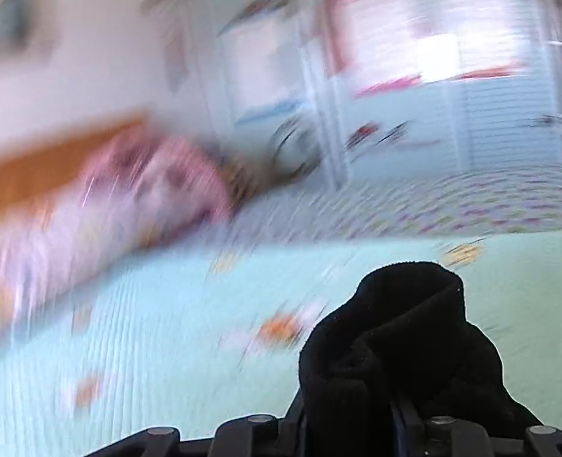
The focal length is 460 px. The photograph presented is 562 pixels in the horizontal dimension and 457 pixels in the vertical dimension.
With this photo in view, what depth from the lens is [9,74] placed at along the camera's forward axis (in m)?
1.624

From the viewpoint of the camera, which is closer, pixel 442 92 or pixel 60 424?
pixel 60 424

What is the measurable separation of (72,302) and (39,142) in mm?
895

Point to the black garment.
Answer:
(402,343)

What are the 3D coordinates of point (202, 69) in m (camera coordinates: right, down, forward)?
(-0.511, -0.994, 2.737)

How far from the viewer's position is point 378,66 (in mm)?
2372

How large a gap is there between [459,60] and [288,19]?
3.276ft

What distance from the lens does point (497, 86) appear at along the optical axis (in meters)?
2.123

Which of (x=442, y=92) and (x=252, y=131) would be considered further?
(x=252, y=131)

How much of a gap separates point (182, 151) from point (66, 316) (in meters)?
0.767

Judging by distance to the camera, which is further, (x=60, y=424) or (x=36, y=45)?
(x=36, y=45)

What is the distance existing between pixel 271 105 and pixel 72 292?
1882 mm

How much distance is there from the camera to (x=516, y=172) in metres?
1.331

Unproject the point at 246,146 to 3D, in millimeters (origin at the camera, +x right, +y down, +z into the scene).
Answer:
(-224, -520, 2883)

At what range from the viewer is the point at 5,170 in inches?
57.73

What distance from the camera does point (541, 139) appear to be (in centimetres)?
209.8

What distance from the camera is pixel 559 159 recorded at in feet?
6.816

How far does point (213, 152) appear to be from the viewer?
5.813 ft
